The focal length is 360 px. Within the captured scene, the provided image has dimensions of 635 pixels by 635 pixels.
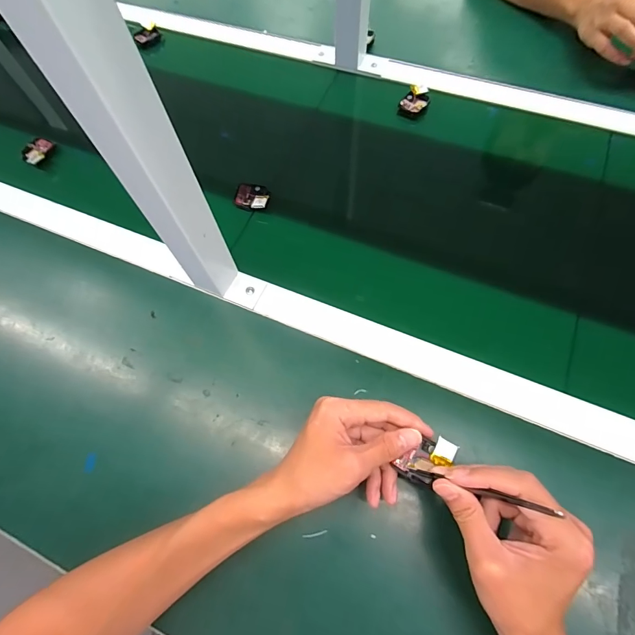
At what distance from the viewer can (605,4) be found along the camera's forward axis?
1.652 feet

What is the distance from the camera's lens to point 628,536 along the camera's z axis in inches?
12.64

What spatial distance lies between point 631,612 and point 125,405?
0.49 metres

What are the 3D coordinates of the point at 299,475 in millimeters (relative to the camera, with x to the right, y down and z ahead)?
(-15, 126, 290)

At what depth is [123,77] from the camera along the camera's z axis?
208 millimetres

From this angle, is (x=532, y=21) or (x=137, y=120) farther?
(x=532, y=21)

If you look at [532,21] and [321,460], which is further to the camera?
[532,21]

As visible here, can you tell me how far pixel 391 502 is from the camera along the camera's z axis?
31.0 cm

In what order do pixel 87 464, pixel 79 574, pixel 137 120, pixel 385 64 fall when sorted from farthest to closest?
1. pixel 385 64
2. pixel 87 464
3. pixel 79 574
4. pixel 137 120

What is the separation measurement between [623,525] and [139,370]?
0.49m

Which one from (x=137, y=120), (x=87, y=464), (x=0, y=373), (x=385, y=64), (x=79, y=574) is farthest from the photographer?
(x=385, y=64)

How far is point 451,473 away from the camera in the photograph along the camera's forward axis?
0.914ft

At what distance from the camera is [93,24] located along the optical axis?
0.18m

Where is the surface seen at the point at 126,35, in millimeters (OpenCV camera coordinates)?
(-106, -156, 200)

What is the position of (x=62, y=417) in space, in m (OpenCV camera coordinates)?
(-0.268, 0.106, 0.377)

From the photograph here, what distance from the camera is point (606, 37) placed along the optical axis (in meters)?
0.52

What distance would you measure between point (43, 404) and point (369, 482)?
0.35m

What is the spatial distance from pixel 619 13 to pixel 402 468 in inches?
25.64

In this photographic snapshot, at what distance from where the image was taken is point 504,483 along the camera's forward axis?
0.850ft

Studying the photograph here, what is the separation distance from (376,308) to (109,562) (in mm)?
398

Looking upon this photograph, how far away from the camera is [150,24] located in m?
0.63

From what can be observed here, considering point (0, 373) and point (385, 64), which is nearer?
point (0, 373)

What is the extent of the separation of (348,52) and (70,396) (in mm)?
611
